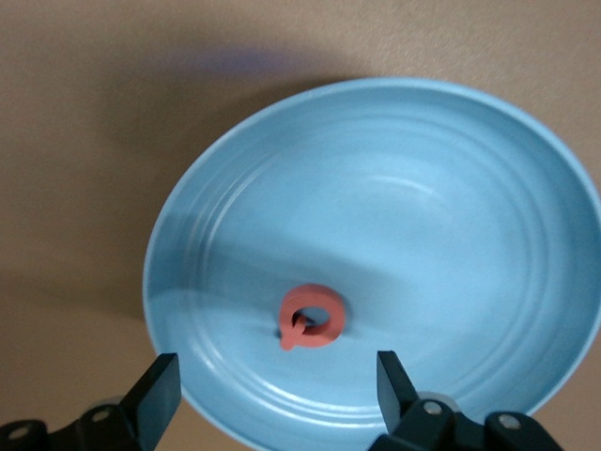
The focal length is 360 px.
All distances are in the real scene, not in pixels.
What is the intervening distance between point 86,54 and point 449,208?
0.161 meters

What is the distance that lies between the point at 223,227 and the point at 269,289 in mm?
38

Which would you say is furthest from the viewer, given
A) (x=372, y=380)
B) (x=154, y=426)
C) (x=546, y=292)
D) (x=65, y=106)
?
(x=372, y=380)

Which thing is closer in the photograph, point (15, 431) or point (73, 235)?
point (15, 431)

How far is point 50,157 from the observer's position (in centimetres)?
15.6

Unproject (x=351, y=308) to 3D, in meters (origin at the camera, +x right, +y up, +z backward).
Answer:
(0.024, -0.040, -0.180)

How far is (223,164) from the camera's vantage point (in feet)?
0.453

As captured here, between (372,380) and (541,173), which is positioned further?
(372,380)

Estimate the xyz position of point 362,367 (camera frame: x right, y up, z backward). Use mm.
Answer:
(32, -75, -193)

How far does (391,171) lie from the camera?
0.503ft

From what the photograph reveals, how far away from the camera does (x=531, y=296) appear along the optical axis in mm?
173

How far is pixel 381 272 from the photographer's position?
17.2 cm

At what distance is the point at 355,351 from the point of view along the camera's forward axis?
0.622 ft

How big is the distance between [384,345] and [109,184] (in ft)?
0.505

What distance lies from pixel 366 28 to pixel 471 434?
14.0 cm

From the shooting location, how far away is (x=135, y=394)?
118mm

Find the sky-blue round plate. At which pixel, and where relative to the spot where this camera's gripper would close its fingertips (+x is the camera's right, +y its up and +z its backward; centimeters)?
[441,188], offset (7.1, 7.6, 0.8)

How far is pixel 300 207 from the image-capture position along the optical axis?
160 mm
